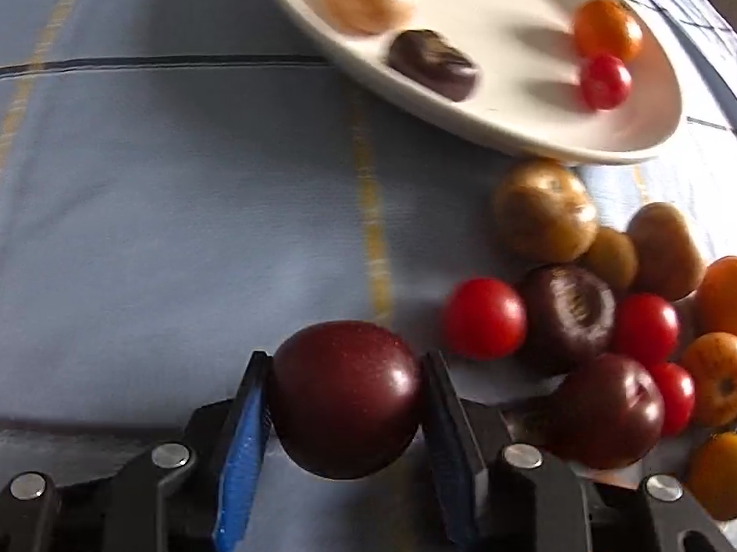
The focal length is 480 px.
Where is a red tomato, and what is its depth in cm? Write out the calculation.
Pixel: (483, 316)
Endpoints: (484, 278), (484, 359)
Size in the image = 359 - 278 = 81 px
True size ≈ 2.6 cm
Distance = focal length · true size / size in the image = 480 · 2.6 / 81 = 15.4 cm
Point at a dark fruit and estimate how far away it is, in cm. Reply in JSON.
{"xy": [344, 383], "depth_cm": 10.3}
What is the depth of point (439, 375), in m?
0.108
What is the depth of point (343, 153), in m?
0.193
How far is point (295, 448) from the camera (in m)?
0.107
